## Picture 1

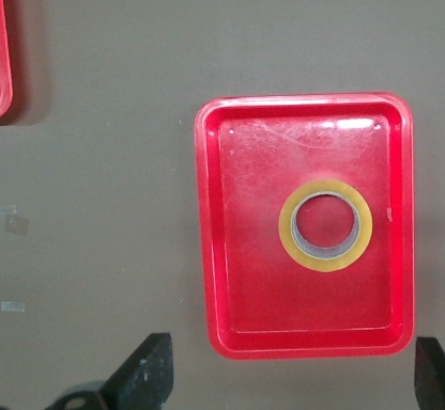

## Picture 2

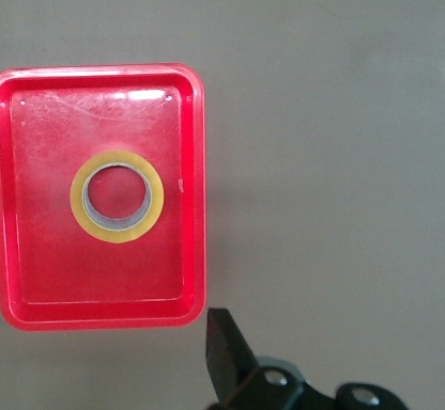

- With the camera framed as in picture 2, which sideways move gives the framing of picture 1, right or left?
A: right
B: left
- B: left
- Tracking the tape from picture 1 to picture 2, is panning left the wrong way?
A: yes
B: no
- B: no
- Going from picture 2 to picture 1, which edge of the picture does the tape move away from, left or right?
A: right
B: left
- B: left
